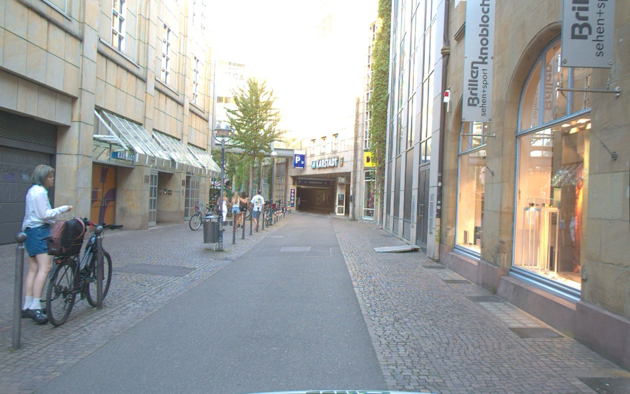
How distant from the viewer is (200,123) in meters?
29.0

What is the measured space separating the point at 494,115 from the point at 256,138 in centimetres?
2551

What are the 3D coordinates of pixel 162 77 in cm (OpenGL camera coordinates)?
(-680, 478, -2291)

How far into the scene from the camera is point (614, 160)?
5359 mm

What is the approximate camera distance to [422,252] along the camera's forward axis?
14837 mm

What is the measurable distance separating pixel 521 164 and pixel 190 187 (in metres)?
22.7

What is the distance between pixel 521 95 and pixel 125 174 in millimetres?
15959

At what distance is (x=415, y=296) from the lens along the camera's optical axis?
8.19 metres

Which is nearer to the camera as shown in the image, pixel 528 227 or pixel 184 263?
pixel 528 227

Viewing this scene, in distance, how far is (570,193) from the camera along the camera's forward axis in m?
7.47

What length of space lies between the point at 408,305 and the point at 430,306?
12.7 inches

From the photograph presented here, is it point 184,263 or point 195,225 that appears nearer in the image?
point 184,263

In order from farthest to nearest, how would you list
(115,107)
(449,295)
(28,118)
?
1. (115,107)
2. (28,118)
3. (449,295)

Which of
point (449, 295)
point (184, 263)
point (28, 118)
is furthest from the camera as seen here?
point (28, 118)

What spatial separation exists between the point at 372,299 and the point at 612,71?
426 cm

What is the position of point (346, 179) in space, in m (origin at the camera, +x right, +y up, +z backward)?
(2.16, 1.10, -42.62)

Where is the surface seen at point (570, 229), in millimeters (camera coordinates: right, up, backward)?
(3514, -485, -7448)

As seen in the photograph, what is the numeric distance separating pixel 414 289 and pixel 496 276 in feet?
4.48

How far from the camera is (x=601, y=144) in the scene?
5.62m

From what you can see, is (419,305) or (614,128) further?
(419,305)

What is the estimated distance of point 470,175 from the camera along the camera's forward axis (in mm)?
12595

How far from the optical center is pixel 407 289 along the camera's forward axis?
8.81 meters

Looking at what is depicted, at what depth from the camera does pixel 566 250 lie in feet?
24.5
